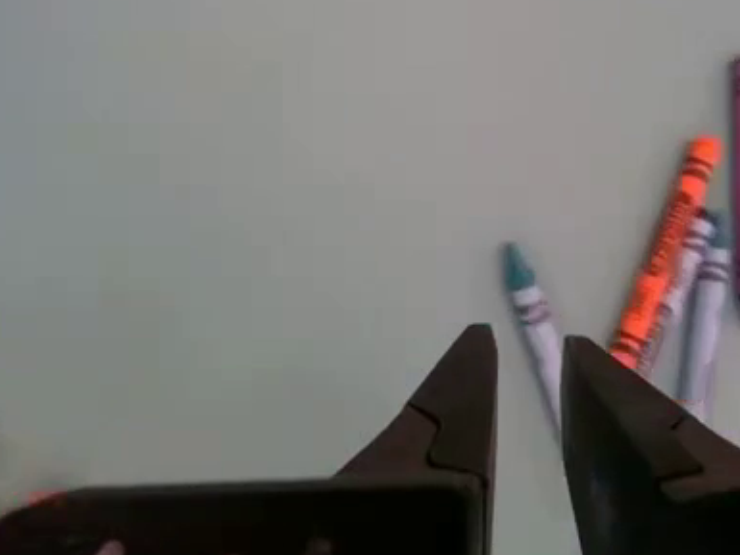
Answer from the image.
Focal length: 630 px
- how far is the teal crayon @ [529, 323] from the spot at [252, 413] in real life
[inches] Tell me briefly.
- The spot at [252, 413] and the teal crayon @ [529, 323] sit about 3 inches from each other.
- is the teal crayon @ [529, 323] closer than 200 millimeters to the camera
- Yes
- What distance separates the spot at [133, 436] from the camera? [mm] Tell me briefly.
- The depth of the spot at [133, 436] is 154 millimeters.
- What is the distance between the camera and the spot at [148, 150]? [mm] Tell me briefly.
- Seen from the camera, the spot at [148, 150] lies at a depth of 148 millimeters.
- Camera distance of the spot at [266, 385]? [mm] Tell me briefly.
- The spot at [266, 385] lies at roughly 158 millimeters from the camera.
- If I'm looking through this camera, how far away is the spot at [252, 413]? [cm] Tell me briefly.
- The distance from the camera to the spot at [252, 413] is 16 centimeters.
